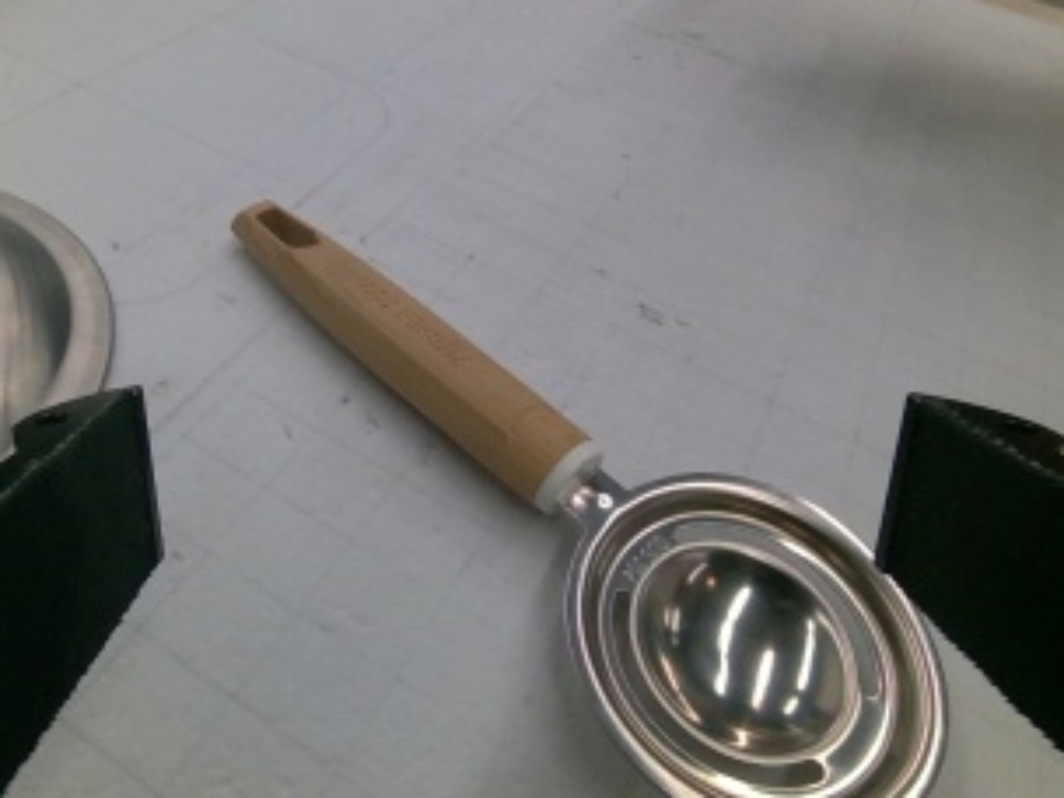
> What's the z-distance of the wooden handle at (495,418) from the camera? No need to be exact.
7in
